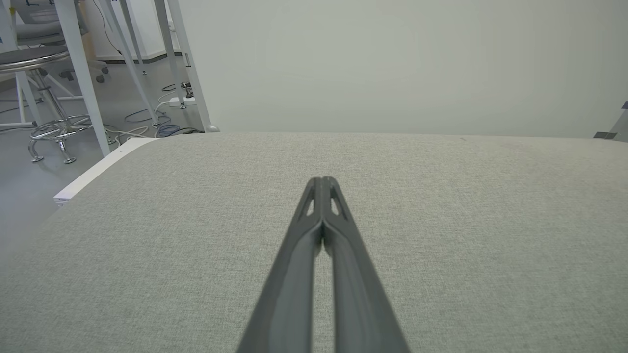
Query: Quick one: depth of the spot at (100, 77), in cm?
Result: About 218.7 cm.
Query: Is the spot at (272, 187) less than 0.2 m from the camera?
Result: No.
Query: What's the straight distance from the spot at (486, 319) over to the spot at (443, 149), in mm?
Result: About 274 mm.
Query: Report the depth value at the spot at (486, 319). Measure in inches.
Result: About 7.3 in.
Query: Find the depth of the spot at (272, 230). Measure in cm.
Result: About 26.1 cm.
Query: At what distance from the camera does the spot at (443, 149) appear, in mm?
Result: About 399 mm.
